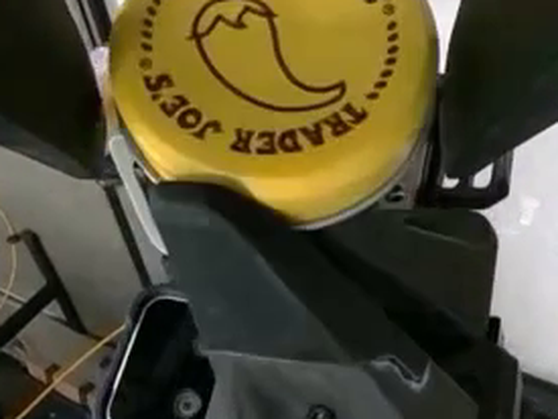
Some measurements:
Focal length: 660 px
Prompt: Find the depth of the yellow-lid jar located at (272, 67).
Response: Looks like 9.6 cm.

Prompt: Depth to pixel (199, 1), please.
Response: Estimated at 10.1 cm.

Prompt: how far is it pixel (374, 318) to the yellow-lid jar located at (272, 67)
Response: Straight line: 4.4 cm.

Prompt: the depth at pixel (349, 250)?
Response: Somewhere near 11.2 cm.

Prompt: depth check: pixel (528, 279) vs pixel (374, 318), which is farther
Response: Pixel (528, 279) sits farther back.

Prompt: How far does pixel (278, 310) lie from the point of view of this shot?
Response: It's 10.0 cm away.

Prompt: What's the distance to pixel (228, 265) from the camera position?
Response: Roughly 9.6 cm from the viewpoint.

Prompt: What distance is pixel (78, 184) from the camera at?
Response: Close to 276.5 cm.

